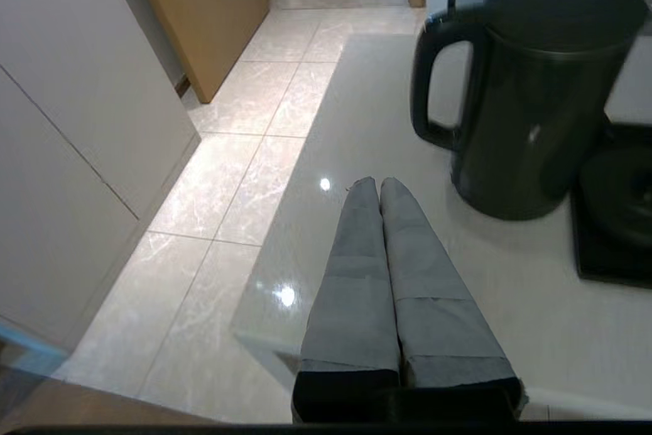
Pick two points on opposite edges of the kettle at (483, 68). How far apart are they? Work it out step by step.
True span ≈ 19.4 cm
Edge pixels: (417, 41), (604, 119)
Apparent span = √((604 − 417)² + (119 − 41)²) = 203 px
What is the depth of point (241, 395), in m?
1.272
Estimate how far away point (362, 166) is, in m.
0.569
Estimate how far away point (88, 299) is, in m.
1.490
